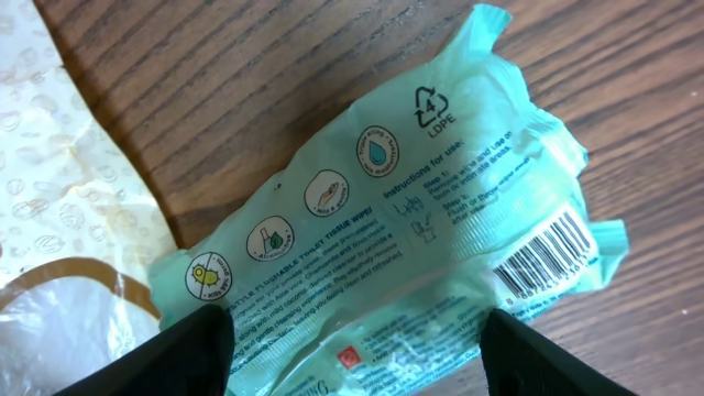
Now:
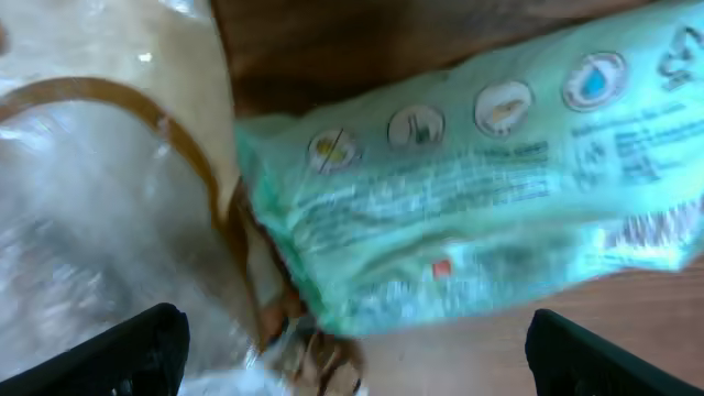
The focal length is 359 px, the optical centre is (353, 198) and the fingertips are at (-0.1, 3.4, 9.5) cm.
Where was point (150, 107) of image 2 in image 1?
[108, 272]
